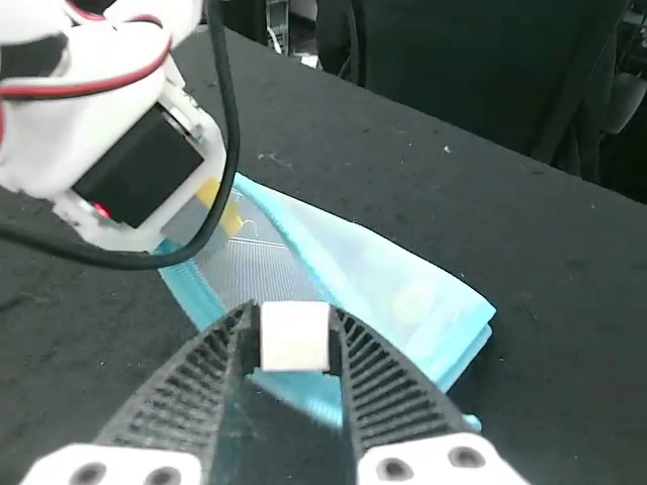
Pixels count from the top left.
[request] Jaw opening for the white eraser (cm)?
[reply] Around 1.9 centimetres.
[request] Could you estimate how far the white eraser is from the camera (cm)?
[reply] Around 12.5 centimetres.
